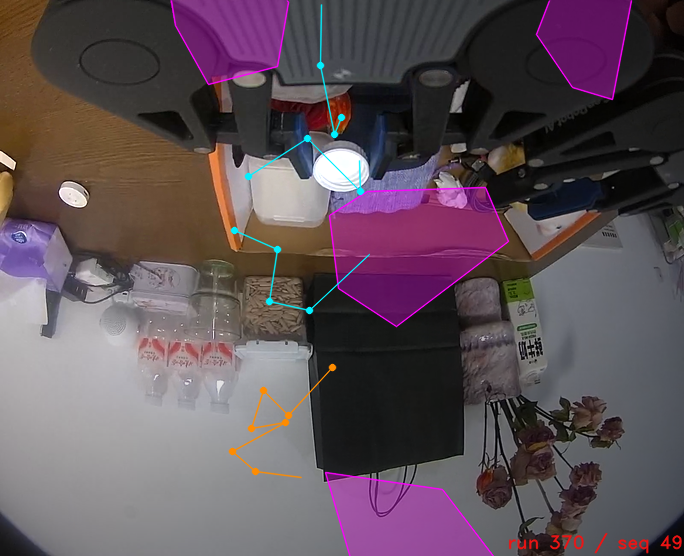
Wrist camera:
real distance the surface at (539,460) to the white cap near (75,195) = 719 mm.
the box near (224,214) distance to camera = 213 mm.
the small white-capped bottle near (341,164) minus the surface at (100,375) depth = -305 mm.
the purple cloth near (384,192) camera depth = 277 mm.
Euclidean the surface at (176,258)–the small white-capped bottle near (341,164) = 389 mm.
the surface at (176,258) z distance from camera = 433 mm.
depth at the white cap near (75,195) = 259 mm.
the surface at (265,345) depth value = 442 mm.
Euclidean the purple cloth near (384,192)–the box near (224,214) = 139 mm.
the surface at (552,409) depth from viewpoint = 587 mm.
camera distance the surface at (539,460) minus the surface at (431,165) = 70 mm.
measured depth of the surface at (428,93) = 62 mm.
